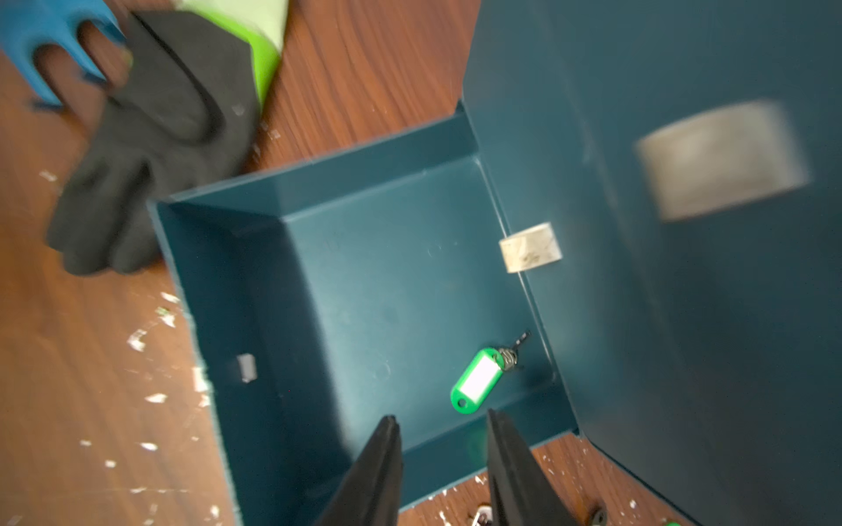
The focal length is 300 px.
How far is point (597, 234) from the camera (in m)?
0.100
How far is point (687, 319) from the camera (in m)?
0.078
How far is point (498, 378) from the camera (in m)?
0.220
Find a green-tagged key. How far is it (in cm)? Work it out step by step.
Pixel: (492, 360)
Edges: (475, 355), (499, 377)
Span in the image = √((499 - 475)² + (377 - 355)²) = 33 px
Actual span ≈ 2.3 cm
Distance = focal length · actual span / span in the image = 300 · 2.3 / 33 = 20.9 cm
